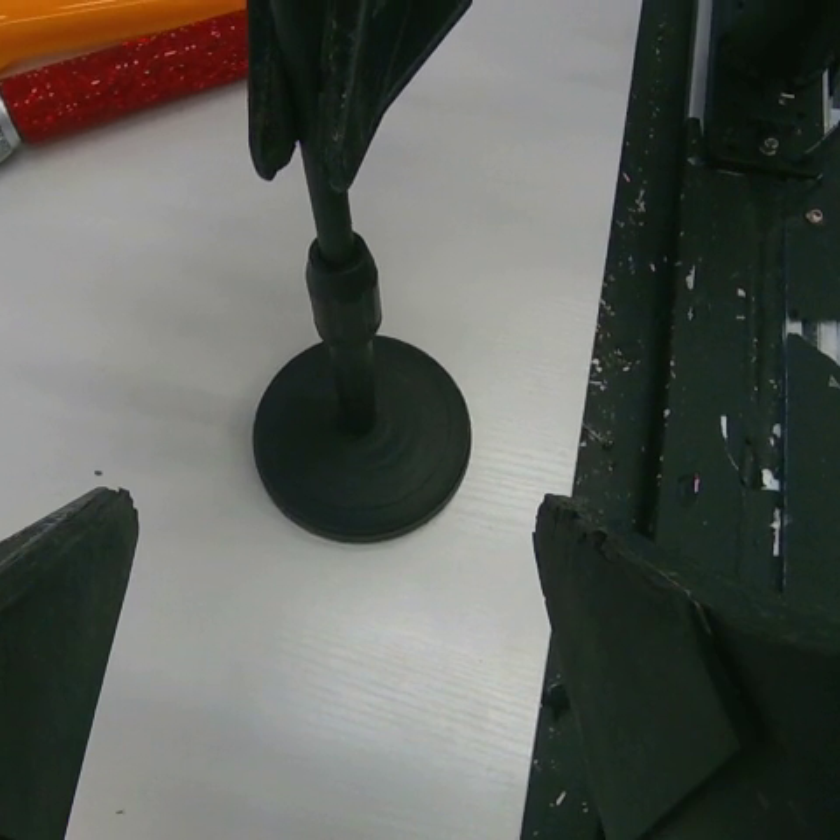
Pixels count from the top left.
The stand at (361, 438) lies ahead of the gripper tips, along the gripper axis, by 13.1 cm.
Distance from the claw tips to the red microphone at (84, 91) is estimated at 38.3 cm.
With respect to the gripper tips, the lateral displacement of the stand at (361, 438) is 1.1 cm right.
